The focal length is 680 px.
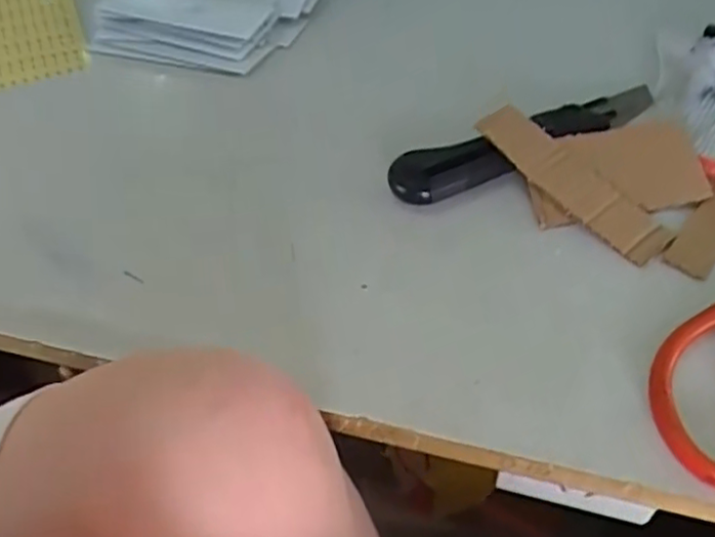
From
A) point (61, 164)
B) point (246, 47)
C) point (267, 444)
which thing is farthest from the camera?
point (61, 164)

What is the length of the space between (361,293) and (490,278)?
0.225ft

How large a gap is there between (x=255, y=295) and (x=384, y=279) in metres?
0.072

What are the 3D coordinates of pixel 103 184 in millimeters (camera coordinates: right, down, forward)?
(-232, -76, 620)

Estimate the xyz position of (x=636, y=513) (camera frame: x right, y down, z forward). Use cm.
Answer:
(15.6, 13.7, 37.9)

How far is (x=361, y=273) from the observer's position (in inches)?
13.88

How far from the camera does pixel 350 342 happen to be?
1.096 feet

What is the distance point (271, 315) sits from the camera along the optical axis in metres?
0.360

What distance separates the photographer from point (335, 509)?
0.937ft

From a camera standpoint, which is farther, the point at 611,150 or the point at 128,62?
the point at 128,62

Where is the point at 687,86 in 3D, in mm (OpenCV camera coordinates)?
(208, -114, 426)

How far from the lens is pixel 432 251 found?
1.206ft

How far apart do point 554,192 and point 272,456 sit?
217 millimetres

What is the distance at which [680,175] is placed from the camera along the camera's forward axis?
374 mm

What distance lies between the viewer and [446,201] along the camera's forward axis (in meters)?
0.377

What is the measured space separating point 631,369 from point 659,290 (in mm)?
55

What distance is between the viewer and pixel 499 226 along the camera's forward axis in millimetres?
368

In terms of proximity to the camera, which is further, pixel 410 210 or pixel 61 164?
pixel 61 164

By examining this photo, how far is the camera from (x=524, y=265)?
1.161ft

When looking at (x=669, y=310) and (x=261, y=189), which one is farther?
(x=261, y=189)

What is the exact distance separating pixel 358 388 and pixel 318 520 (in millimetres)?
66

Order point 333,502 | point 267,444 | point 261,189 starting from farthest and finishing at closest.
point 261,189 > point 333,502 > point 267,444

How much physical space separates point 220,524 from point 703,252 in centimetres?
26.9
